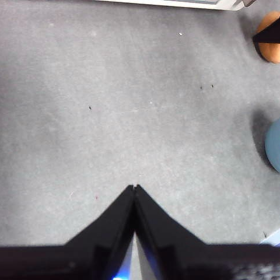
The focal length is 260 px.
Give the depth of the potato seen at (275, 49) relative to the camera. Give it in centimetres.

Approx. 48.0 cm

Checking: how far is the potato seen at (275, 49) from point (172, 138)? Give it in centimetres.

Approx. 27.0 cm

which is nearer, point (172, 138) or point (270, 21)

Point (172, 138)

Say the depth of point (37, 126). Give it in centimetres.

Approx. 30.0 cm

